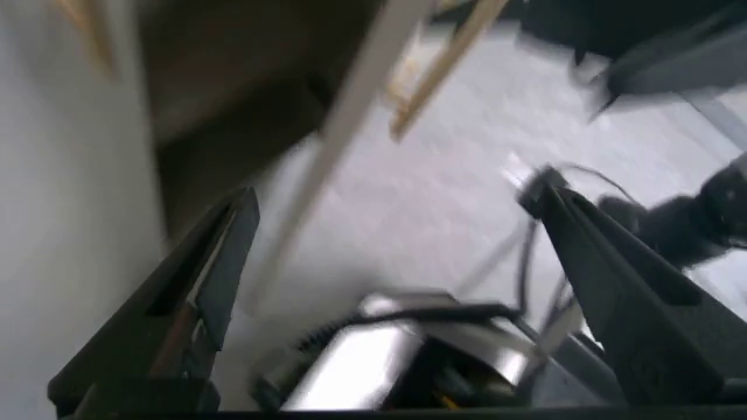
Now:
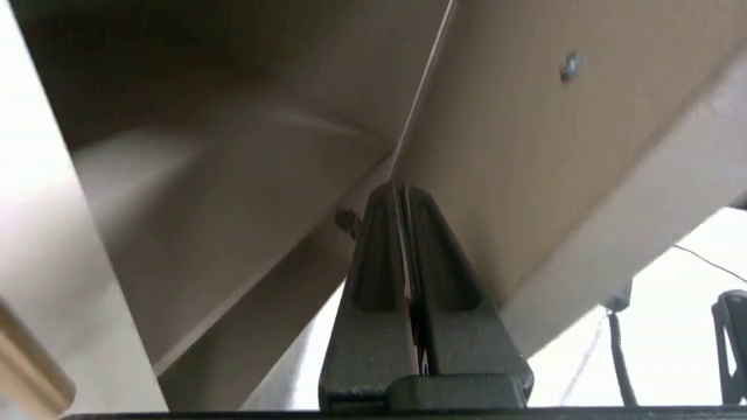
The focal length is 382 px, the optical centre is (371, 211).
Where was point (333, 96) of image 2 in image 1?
out of view
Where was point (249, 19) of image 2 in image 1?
out of view
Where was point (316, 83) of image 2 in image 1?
out of view
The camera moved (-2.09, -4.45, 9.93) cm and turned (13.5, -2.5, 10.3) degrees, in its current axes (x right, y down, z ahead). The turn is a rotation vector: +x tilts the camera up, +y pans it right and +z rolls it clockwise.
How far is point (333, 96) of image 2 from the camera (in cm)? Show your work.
Same point in image 1: out of view, so can't triangulate
Depth by eye ≈ 46.6 cm
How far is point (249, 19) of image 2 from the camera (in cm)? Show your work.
Same point in image 1: out of view, so can't triangulate
Depth by eye ≈ 45.9 cm
